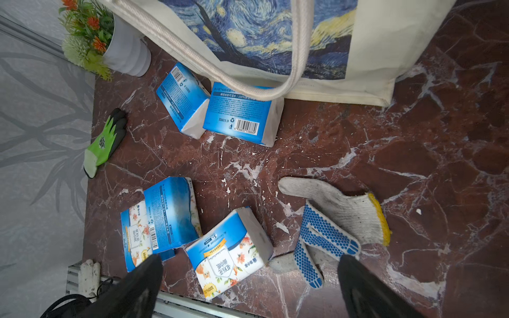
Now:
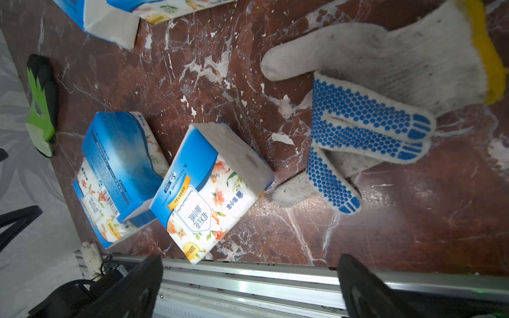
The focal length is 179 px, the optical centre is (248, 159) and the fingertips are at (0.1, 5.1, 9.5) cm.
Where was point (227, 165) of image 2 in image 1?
[251, 240]
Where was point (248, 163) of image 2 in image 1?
[260, 239]
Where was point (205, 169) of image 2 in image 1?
[237, 238]
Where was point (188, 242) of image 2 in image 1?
[210, 283]
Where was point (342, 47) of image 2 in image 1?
[321, 192]
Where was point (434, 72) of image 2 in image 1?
[362, 221]
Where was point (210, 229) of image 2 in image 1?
[229, 277]
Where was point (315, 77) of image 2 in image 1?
[306, 202]
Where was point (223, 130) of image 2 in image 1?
[249, 214]
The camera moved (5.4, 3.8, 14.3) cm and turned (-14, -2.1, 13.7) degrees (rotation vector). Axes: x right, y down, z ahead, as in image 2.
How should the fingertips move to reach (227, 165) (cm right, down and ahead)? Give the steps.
Match in image 1: (251, 240)
Lens distortion: small
With the camera's turn undone = (251, 240) rotated by (14, 2.1, -13.7) degrees = (270, 189)
Shift in x = 270 - 227 = 43 px
Pixels from centre = 270 - 248 = 22 px
Depth = (focal length * move right - pixels from centre * move ahead) / shift = (179 * 5.4 - 22 * 14.3) / 43 = (966.6 - 314.6) / 43 = 652 / 43 = 15.2 cm
Right of the camera = (x - centre x) * depth / focal length = (227 - 248) * 15.2 / 179 = -1.8 cm
Down from the camera = (y - centre y) * depth / focal length = (165 - 159) * 15.2 / 179 = 0.5 cm
From the fingertips = (right, down, depth) - fingertips = (-1.8, 0.5, 15.2) - (0.1, 5.1, 9.5) = (-1.9, -4.6, 5.7) cm
If I closed now, would that point be between the fingertips? no
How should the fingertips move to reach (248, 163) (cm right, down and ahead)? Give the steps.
Match in image 1: (260, 239)
Lens distortion: small, but non-square pixels can throw off triangulation
Depth ~ 18.5 cm
Right of the camera = (x - centre x) * depth / focal length = (248 - 248) * 18.5 / 179 = 0.0 cm
Down from the camera = (y - centre y) * depth / focal length = (163 - 159) * 18.5 / 179 = 0.4 cm
From the fingertips = (right, down, depth) - fingertips = (0.0, 0.4, 18.5) - (0.1, 5.1, 9.5) = (-0.1, -4.7, 9.0) cm
If I closed now, would that point be between the fingertips? no
